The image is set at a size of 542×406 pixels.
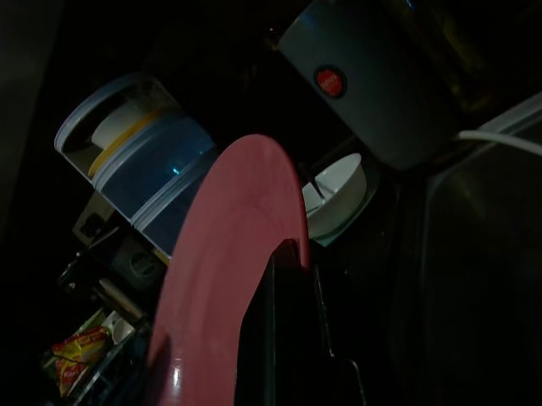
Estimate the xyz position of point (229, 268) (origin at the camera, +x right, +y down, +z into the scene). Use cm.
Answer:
(-2.4, 4.0, 19.6)

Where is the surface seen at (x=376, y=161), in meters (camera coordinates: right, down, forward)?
(0.153, -0.054, 0.503)

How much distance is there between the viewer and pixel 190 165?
0.63 metres

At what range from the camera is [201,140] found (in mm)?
693

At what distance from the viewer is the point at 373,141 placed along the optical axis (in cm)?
47.5

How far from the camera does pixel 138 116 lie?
2.058ft

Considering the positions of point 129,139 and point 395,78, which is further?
point 129,139

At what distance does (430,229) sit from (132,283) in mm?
649

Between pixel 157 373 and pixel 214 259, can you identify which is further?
pixel 157 373

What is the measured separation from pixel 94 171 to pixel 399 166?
0.53 meters

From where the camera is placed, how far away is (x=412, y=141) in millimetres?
448

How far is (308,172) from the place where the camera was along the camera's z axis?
23.27 inches

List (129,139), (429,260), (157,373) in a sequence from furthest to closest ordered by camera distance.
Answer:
(129,139), (429,260), (157,373)

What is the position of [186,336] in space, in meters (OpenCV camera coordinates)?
(-0.054, 0.088, 0.219)

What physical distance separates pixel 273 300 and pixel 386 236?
0.33 metres

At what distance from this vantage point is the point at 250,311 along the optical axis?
0.08 m

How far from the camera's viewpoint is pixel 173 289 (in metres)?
0.25

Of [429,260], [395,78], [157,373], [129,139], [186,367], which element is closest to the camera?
[186,367]

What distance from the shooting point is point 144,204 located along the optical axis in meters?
0.64

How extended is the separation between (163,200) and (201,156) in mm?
110

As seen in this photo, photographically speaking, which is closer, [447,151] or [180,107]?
[447,151]

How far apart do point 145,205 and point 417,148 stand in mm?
463

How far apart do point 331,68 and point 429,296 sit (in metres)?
0.29
